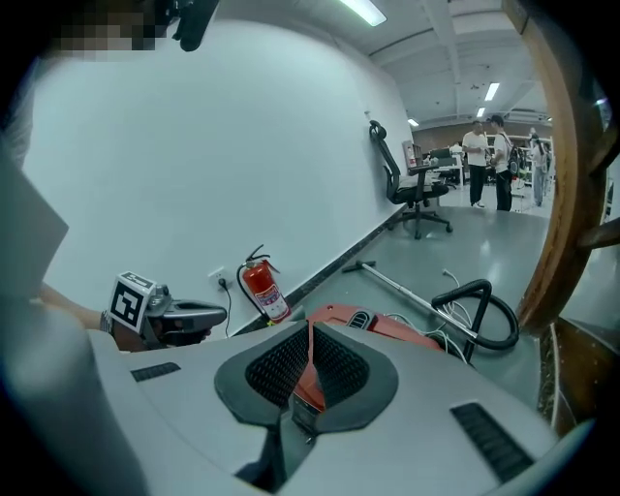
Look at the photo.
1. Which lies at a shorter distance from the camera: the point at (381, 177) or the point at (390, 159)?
The point at (390, 159)
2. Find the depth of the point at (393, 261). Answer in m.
1.031 m
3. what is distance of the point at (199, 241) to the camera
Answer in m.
0.553 m
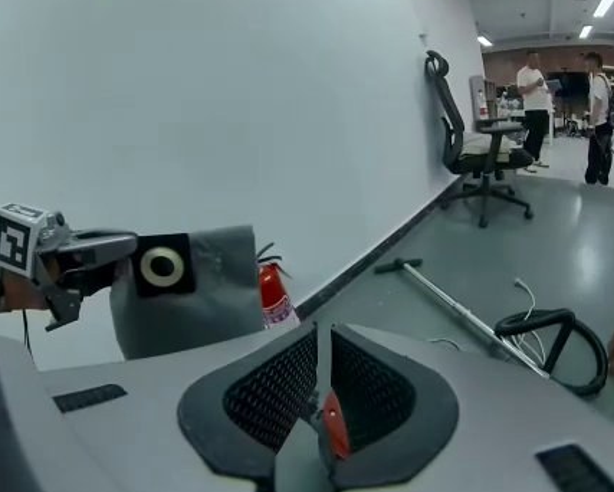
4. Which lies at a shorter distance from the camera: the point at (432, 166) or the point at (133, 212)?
The point at (133, 212)
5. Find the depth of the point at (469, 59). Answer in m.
1.424 m
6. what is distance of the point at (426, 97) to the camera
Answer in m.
1.119 m
